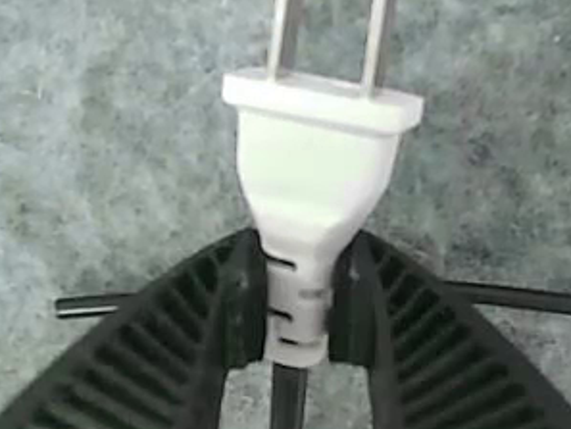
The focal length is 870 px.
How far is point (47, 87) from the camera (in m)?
0.140
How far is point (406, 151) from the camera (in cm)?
14.2
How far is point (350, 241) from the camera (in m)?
0.120
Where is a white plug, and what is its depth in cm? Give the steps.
Location: (316, 137)
Endpoints: (239, 130), (385, 189)
Apparent span = √((385 - 239)² + (189 - 130)²) = 157 px
True span ≈ 2.1 cm
Depth = focal length · true span / apparent span = 870 · 2.1 / 157 = 11.6 cm
